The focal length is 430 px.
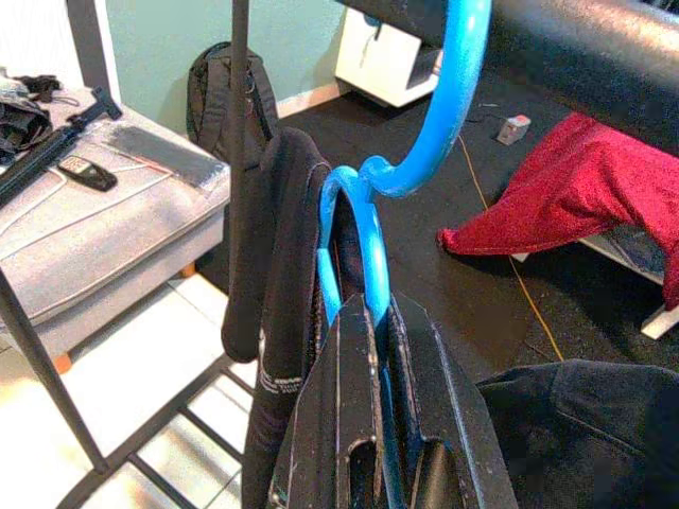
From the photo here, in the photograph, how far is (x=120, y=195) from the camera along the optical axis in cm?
83.0

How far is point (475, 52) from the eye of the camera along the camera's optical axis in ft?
0.229

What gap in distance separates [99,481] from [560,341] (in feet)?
3.715

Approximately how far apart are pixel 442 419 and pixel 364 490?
0.053ft

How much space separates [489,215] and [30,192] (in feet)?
3.652

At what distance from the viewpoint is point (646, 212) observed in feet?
3.268

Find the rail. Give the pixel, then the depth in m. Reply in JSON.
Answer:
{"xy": [595, 53], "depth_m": 0.085}

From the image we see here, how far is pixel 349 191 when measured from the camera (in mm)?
100

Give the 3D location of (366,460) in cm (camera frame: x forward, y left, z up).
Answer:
(6.5, -0.4, -3.2)

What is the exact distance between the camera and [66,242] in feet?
2.418

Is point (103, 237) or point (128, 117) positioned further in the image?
point (128, 117)

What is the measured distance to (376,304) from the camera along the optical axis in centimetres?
8.9

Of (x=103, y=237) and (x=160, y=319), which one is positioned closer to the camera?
(x=103, y=237)

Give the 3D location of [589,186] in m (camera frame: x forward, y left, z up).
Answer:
(1.059, -0.618, 0.158)

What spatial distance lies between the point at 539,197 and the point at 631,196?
0.687 feet

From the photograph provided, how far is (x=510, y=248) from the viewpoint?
122.0 cm

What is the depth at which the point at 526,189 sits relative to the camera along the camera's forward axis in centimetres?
119.7

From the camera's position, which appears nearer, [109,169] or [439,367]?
[439,367]
